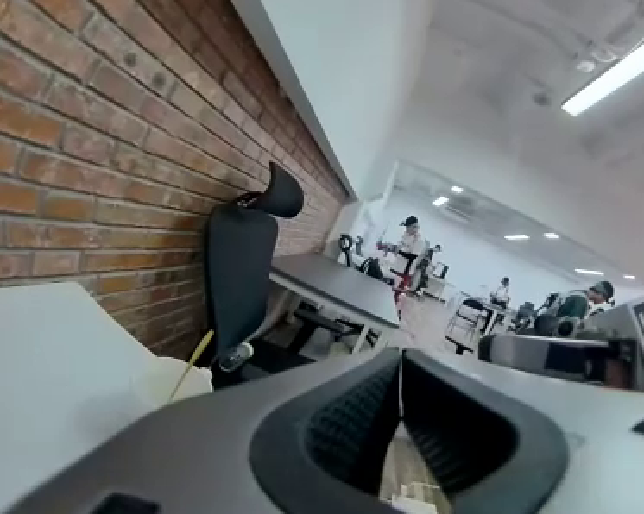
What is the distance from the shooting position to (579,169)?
7.203 ft

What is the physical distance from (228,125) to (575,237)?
12.657ft

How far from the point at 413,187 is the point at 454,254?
1515mm

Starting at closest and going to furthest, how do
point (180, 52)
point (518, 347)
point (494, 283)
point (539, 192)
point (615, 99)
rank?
point (518, 347), point (180, 52), point (615, 99), point (539, 192), point (494, 283)

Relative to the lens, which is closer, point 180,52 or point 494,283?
point 180,52

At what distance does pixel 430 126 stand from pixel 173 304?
10.245ft

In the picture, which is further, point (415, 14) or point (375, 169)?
point (375, 169)

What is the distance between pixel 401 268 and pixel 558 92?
293.3 centimetres

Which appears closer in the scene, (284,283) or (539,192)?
(284,283)

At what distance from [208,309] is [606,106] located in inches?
141.70

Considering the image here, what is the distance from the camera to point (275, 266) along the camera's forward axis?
144.0 centimetres

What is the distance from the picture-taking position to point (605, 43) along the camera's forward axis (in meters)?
0.640

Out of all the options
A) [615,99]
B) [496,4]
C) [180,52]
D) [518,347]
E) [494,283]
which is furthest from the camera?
[494,283]

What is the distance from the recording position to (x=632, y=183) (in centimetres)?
191.2

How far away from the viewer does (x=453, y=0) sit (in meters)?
1.121

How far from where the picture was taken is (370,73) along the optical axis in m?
1.179

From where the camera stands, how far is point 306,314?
126.0 centimetres

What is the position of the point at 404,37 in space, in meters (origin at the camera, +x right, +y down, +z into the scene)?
(0.470, -1.488, 1.328)

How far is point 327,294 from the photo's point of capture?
1362 mm

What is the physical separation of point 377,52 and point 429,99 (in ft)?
7.039

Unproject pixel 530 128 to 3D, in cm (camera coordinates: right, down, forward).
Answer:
(259.1, -163.3, 234.1)

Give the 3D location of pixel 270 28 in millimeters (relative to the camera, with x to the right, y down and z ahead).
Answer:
(-155, -512, 485)

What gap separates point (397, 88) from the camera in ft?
6.381
